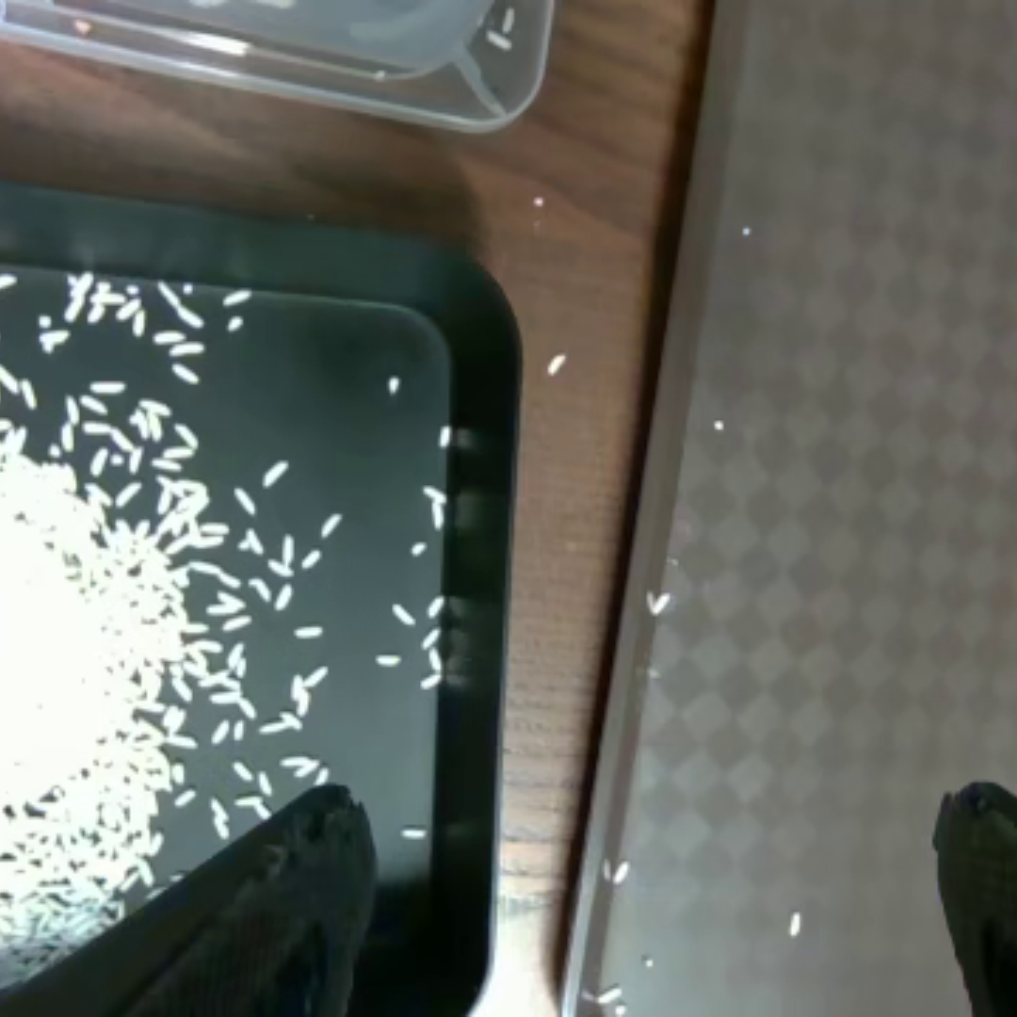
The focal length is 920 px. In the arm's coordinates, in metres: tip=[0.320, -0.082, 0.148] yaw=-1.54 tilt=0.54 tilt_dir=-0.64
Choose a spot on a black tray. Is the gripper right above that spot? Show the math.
Black tray: at (374, 309)
Spot straight below the gripper: (438, 612)
Error right in the picture: about -0.016 m
Error up in the picture: about 0.077 m
Picture right, in the arm's axes = (cos(yaw), sin(yaw)) = (cos(-1.54), sin(-1.54)) = (0.031, -1.000)
Picture up, in the arm's axes = (-sin(yaw), cos(yaw)) = (1.000, 0.031)
Move = error right * picture right + error up * picture up = -0.016 * (0.031, -1.000) + 0.077 * (1.000, 0.031) = (0.077, 0.018) m
New position = tip + move = (0.320, -0.082) + (0.077, 0.018) = (0.397, -0.064) m
Distance to move = sqrt(0.077^2 + 0.018^2) = 0.079 m
Lined up (within 0.02 m)? 0.079 >= 0.02, so no
